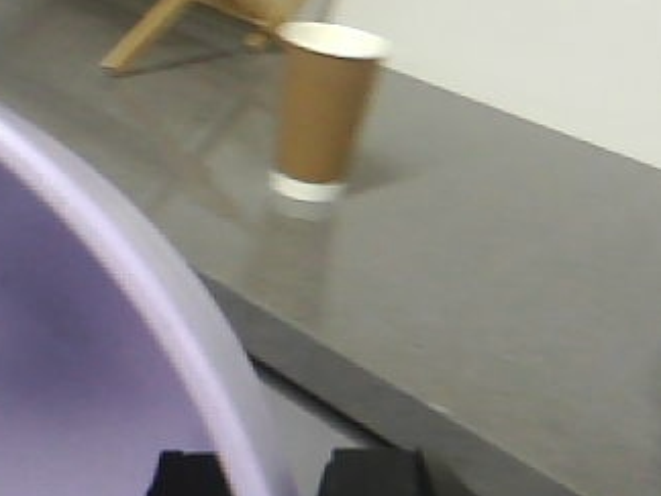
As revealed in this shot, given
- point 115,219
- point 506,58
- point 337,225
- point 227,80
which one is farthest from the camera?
point 506,58

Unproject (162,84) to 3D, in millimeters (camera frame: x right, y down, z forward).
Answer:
(-175, -171, 1054)

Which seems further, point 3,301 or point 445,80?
point 445,80

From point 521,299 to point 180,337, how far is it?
68.6 centimetres

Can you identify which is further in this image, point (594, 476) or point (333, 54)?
point (333, 54)

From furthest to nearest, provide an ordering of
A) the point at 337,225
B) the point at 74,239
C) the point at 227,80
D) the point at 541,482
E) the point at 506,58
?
the point at 506,58 → the point at 227,80 → the point at 337,225 → the point at 541,482 → the point at 74,239

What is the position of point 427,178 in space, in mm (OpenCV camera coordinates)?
(91, -65, 954)

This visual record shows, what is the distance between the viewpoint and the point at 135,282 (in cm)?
9.2

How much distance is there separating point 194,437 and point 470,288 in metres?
0.631

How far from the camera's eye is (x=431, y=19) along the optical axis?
1.253 meters

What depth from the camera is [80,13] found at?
1.258 metres

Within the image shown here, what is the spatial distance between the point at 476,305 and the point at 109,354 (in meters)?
0.607

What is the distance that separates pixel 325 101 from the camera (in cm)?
79.7

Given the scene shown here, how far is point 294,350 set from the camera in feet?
2.151

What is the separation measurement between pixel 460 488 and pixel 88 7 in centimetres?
126.1

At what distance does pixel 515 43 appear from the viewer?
1189 millimetres

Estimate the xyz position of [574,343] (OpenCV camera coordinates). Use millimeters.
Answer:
(168, 66, 706)

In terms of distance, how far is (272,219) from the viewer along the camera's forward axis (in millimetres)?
803

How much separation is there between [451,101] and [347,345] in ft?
2.009

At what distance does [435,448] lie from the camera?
1.963 feet

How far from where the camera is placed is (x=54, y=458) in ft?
0.509

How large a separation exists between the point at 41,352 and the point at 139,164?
72.1 cm

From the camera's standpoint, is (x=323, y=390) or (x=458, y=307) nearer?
(x=323, y=390)
